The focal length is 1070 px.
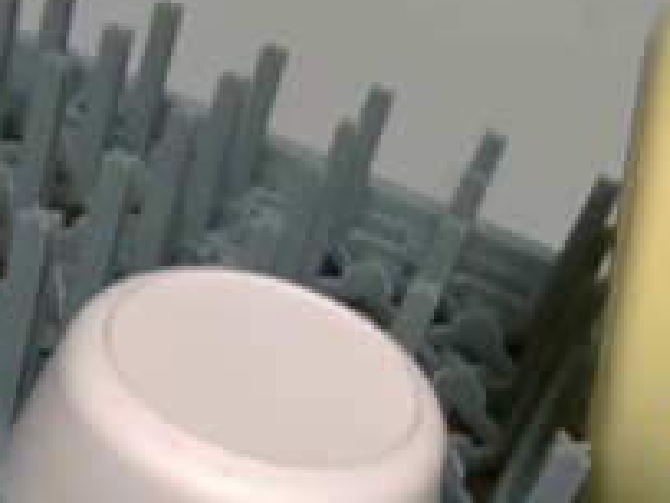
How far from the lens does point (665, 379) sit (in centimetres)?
27.0

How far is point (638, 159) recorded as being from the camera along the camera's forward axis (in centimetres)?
27.5

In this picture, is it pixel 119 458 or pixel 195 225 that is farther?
pixel 195 225

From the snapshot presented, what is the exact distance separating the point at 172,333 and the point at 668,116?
13.5 cm

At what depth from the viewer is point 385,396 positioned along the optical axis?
27.0 cm

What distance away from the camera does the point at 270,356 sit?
0.884ft

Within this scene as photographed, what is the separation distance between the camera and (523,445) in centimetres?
37.7

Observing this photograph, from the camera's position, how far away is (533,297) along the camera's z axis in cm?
52.3

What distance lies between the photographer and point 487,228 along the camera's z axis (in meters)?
0.549

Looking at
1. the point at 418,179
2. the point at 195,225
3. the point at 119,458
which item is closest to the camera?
the point at 119,458

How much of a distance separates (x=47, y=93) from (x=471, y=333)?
0.215m

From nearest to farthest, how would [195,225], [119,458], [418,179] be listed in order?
[119,458] → [195,225] → [418,179]

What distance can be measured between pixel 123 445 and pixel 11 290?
0.314 ft

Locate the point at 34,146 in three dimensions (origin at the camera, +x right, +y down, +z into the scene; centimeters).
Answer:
(-13.0, -4.5, 45.7)

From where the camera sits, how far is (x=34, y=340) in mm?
318

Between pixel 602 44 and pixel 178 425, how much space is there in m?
0.413

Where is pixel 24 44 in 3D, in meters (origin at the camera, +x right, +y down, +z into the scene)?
(-0.156, -0.103, 0.532)

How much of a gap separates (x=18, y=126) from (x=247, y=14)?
16.3cm

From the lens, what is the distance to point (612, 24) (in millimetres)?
573

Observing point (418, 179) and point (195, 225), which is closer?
point (195, 225)

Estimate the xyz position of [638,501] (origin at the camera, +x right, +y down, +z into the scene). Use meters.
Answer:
(0.080, 0.066, 0.284)

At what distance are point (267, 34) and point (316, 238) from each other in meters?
0.180
